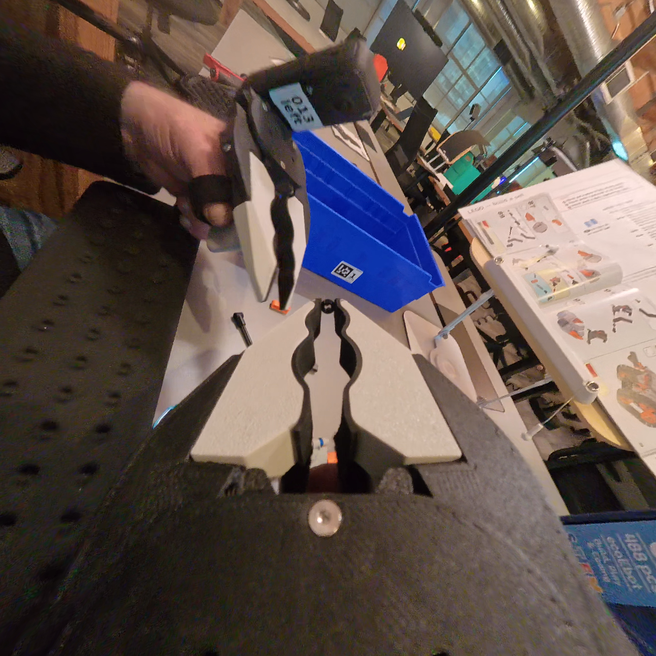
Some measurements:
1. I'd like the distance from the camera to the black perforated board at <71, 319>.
Roughly 18.6 centimeters.
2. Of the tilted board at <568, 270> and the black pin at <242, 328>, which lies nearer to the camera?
Pretty sure it's the black pin.
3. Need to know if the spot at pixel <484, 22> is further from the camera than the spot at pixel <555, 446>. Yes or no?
yes
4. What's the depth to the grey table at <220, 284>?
Looks like 30.3 centimeters.
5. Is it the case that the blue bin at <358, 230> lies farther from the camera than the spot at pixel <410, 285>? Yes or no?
no
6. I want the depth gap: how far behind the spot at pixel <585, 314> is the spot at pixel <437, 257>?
That's about 51.7 centimeters.
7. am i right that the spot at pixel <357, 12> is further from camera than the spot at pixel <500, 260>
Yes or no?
yes
